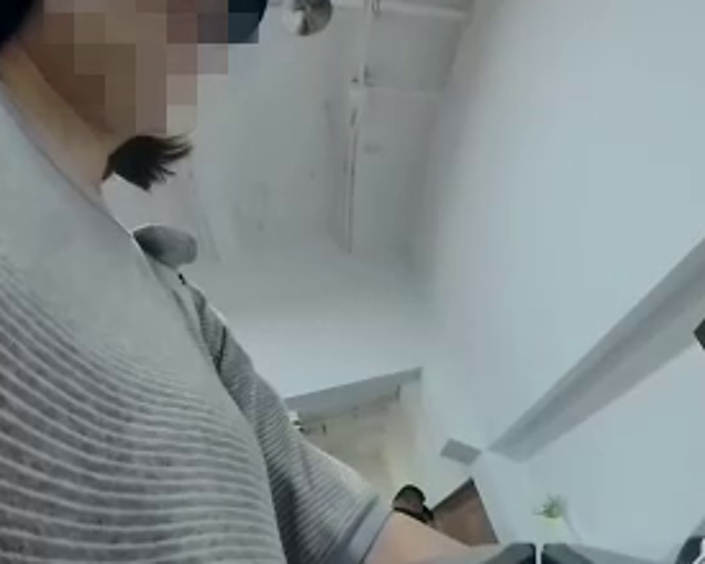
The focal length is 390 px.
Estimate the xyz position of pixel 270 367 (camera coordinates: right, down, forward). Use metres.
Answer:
(-0.527, 0.518, 2.557)

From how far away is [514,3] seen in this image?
1.31 metres

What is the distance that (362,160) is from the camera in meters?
2.38

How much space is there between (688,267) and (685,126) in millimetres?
354

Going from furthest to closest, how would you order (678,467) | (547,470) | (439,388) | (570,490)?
1. (439,388)
2. (547,470)
3. (570,490)
4. (678,467)

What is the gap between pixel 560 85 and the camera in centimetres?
109.8

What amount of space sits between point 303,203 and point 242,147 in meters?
0.60

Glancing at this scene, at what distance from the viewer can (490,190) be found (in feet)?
5.39

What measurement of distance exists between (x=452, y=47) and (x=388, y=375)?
1910 mm

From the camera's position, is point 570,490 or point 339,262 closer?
point 570,490

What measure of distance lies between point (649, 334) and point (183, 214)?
2897 millimetres

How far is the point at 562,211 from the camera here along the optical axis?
3.768ft

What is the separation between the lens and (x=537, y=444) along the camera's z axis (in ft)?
5.50

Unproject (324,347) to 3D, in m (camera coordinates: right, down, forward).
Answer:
(-0.191, 0.415, 2.632)

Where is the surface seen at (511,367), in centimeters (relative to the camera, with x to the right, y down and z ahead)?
(69.2, 38.0, 161.7)

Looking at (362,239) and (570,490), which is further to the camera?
(362,239)

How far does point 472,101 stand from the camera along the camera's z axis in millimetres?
1722

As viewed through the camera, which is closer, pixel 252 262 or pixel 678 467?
pixel 678 467

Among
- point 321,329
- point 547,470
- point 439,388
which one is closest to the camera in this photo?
point 547,470

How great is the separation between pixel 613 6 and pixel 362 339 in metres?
2.25

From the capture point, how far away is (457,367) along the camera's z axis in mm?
2319

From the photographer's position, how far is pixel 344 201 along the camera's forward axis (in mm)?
2702

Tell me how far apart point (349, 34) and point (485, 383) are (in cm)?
192.1
